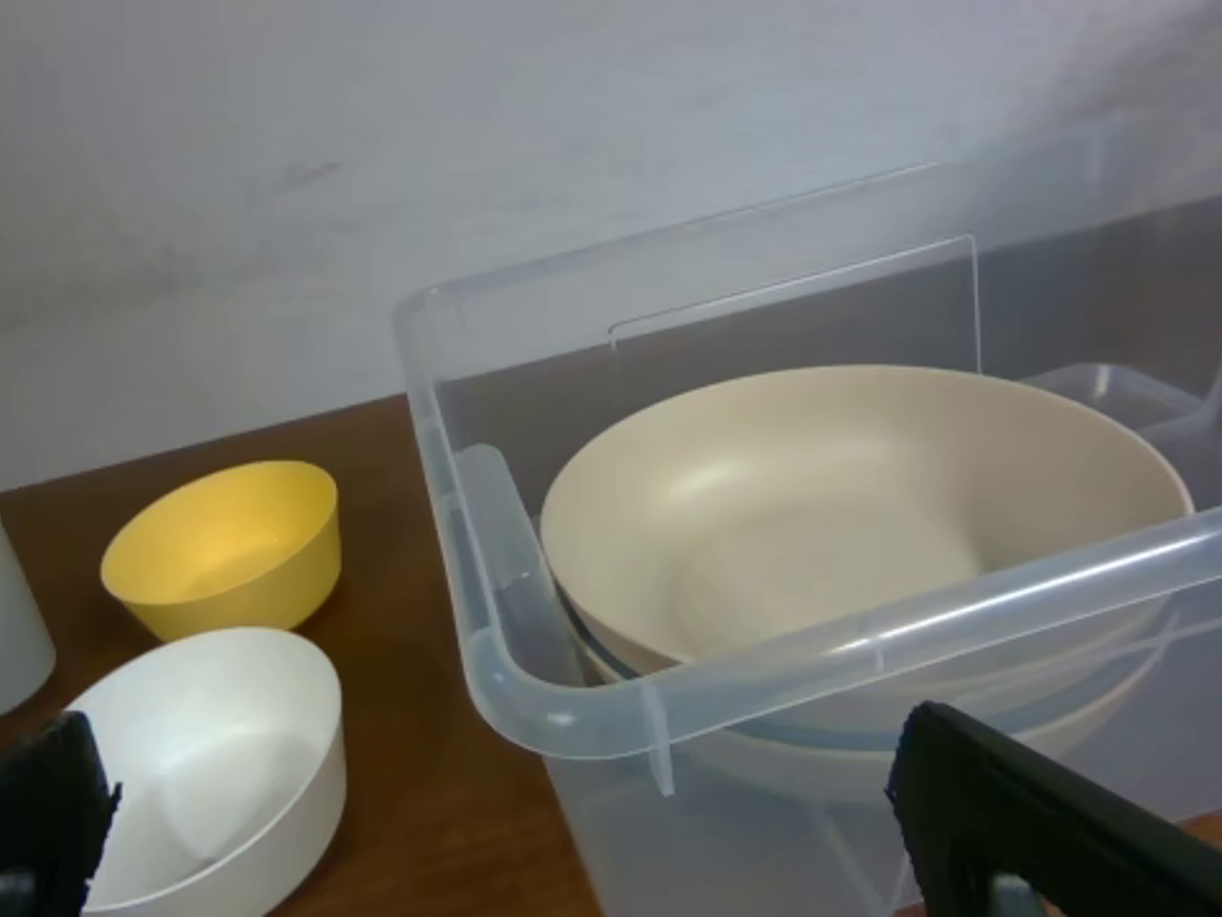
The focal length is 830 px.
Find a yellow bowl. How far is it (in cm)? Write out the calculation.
Location: (227, 556)
Opposite edges: (103, 560), (336, 539)
Size in pixels = √((336 - 103)² + (560 - 539)²) = 234 px
Actual size ≈ 11.5 cm
Depth = focal length · actual size / size in pixels = 830 · 11.5 / 234 = 40.8 cm
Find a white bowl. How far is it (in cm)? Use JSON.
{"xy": [215, 714], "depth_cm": 33.9}
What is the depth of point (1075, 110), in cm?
60.0
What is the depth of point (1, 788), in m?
0.076
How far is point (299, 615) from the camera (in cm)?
39.8
